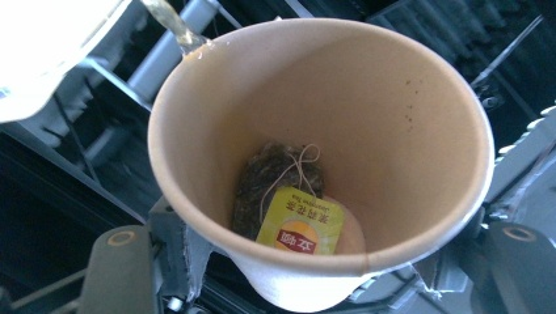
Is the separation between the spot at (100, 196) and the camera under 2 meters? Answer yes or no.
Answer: yes
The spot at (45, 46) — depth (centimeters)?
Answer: 30.9 centimeters
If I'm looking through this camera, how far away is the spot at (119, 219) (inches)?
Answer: 46.4 inches
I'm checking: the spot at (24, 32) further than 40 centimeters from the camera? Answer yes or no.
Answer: no
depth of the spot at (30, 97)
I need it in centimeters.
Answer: 35.0 centimeters
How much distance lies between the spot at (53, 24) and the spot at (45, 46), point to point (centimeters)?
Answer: 3.0 centimeters
